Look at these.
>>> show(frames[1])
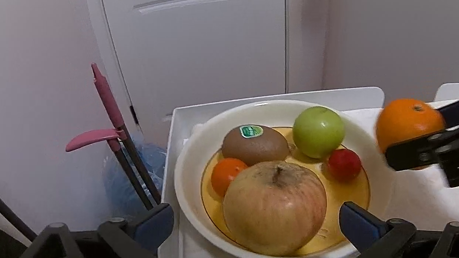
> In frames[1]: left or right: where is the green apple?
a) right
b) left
a)
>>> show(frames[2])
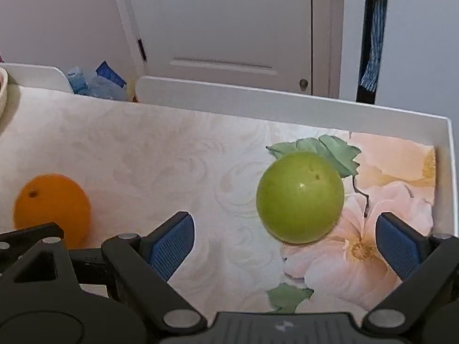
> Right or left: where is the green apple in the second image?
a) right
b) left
a)
